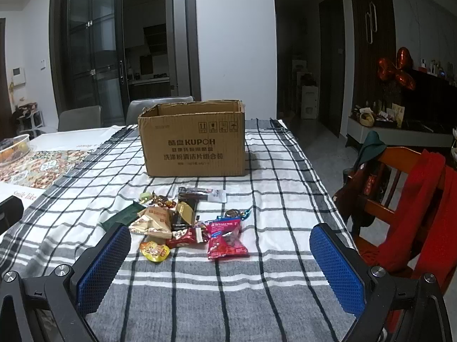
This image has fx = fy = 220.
Placing a thin print of this photo face up on a lightbox and looking down, which side would the small orange packet at column 154, row 250 appear on: left or right?
Answer:
left
If a push sent the pink-red packet at column 226, row 237 sliding toward the small orange packet at column 154, row 250, which direction would it head from the camera's viewpoint, right or left?
Answer:
left
If the pink-red packet at column 226, row 237 and the beige packet at column 154, row 220 traded places, would the pink-red packet at column 226, row 237 then be on the right or left of the beige packet at column 154, row 220 in the photo?
Answer:
left
